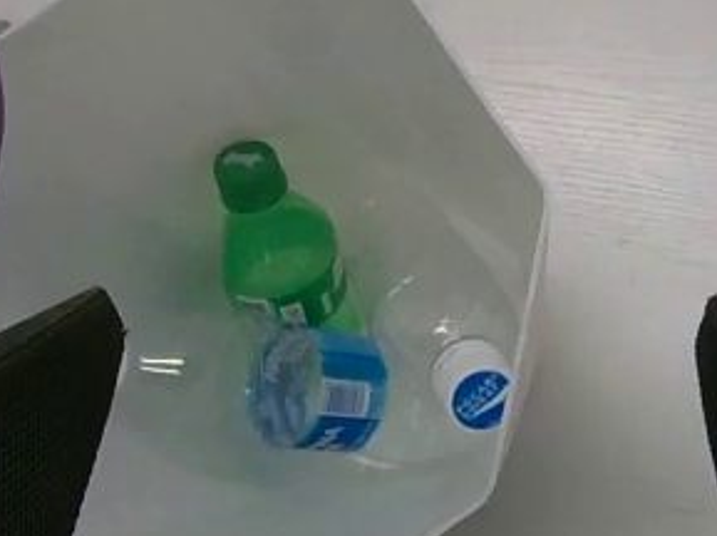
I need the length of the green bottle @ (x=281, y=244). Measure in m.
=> 0.089 m
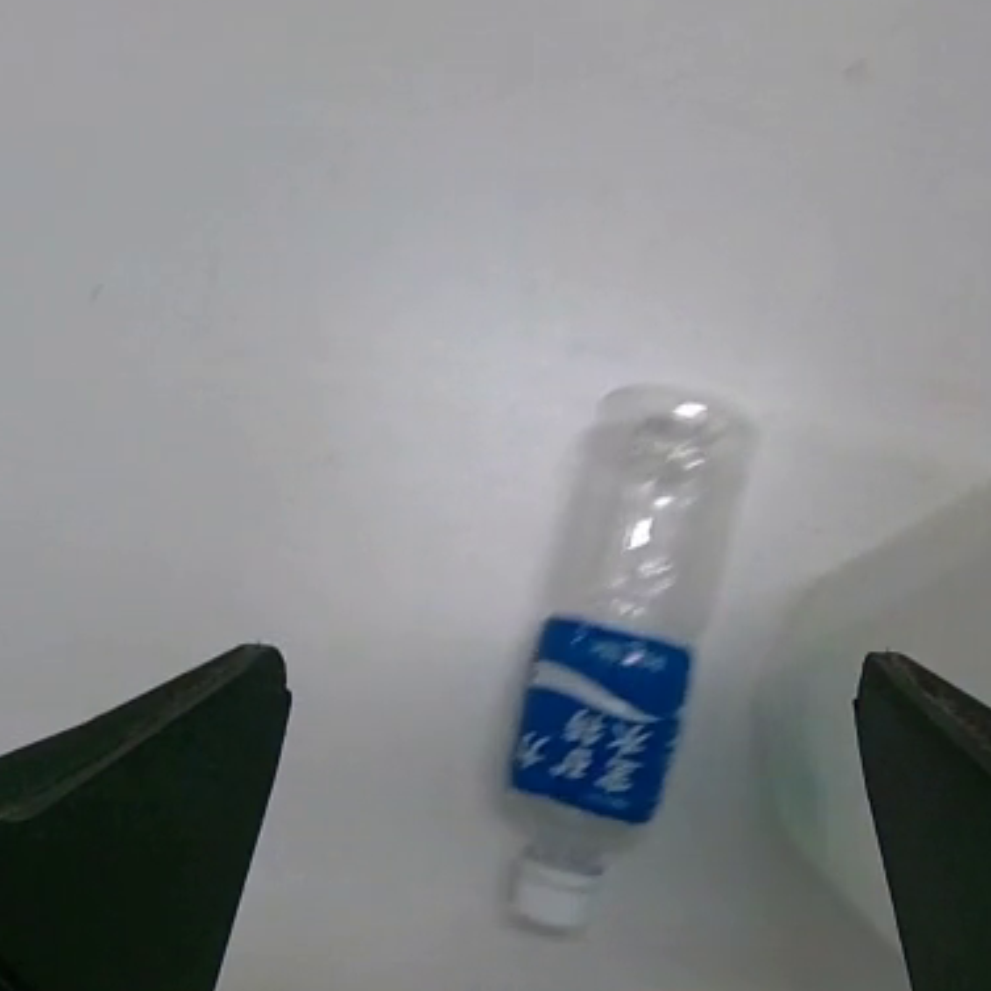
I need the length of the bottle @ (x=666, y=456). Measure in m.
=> 0.230 m
